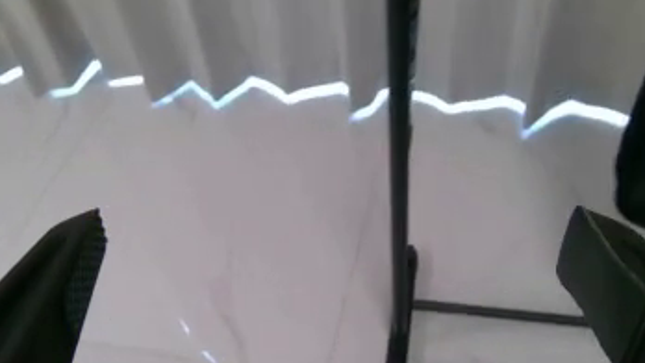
**Camera distance of the spot at (x=353, y=228) in centimetres? Return JSON.**
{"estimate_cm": 130}

**How far does the spot at (x=186, y=263) lie from the point of view of this shot in centimetres? Return JSON.**
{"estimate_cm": 126}

**Check: the spot at (x=236, y=199) nearer than 180 centimetres to camera? Return JSON.**
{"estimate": true}

**Depth of the spot at (x=243, y=221) from the viewer in centimetres? Return JSON.**
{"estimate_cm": 133}

**depth of the spot at (x=171, y=256)
Answer in centimetres. Return JSON.**
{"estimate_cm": 128}

